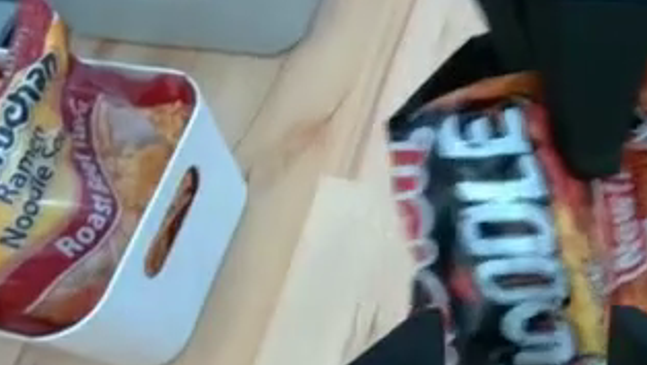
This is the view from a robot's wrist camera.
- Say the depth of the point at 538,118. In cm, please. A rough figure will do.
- Around 13 cm
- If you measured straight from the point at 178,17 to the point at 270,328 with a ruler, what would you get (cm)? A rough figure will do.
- Around 21 cm
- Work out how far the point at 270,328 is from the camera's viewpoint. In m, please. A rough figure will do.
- Around 0.36 m
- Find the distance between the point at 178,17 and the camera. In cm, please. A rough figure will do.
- Around 45 cm
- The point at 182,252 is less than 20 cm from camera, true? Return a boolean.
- False
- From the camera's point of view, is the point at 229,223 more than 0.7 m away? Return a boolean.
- False
